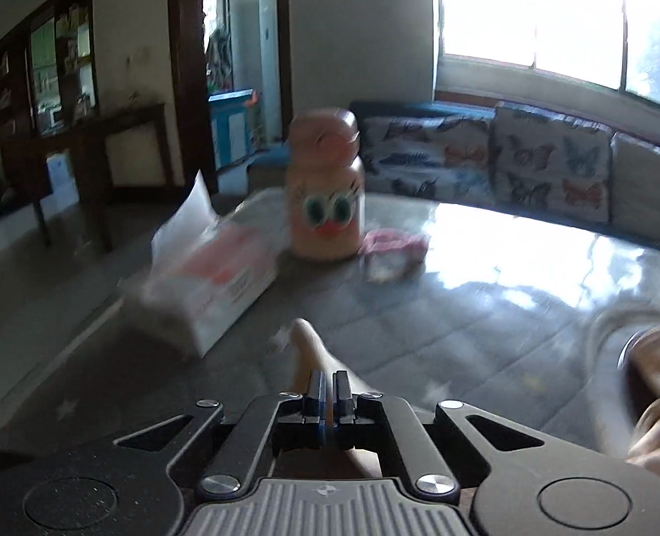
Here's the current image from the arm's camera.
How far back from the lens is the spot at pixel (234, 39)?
about 342.1 centimeters
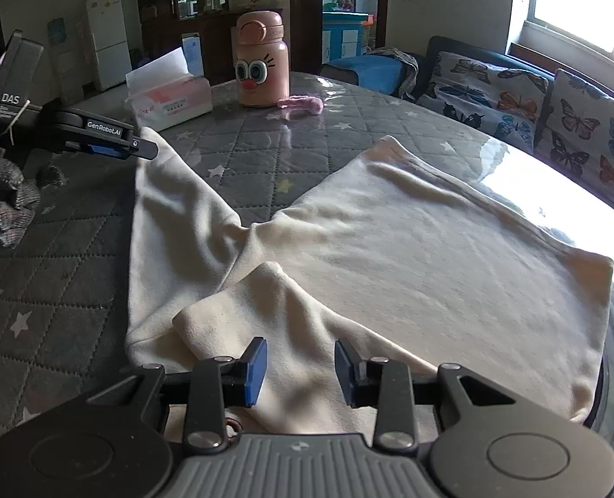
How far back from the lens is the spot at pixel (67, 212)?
about 28.3 centimeters
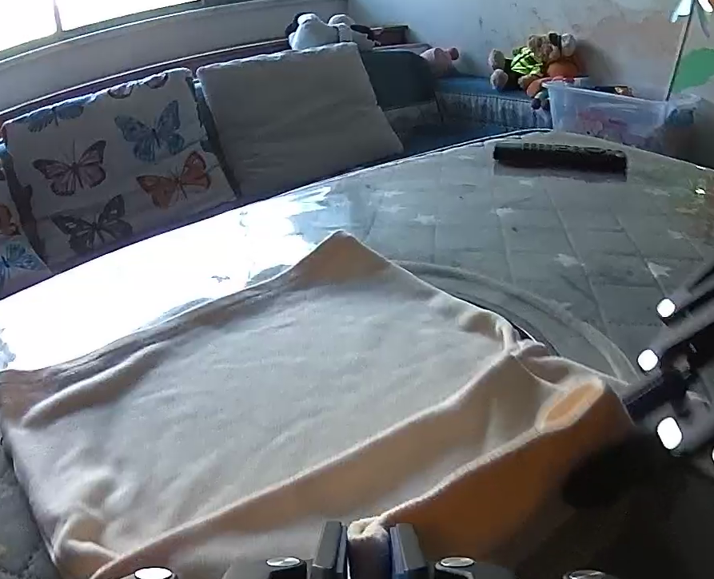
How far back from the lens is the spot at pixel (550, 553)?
about 17.9 centimeters
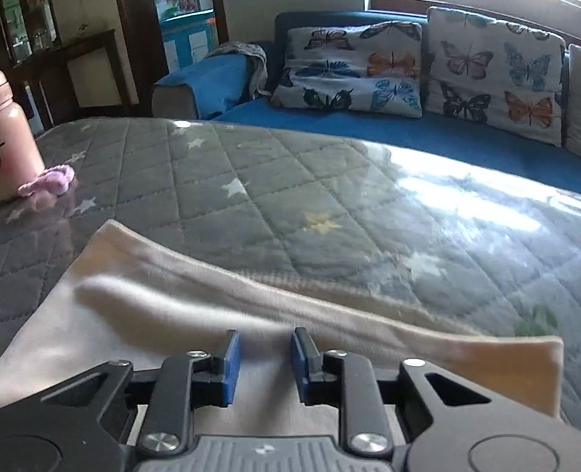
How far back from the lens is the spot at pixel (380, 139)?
about 108.9 centimeters
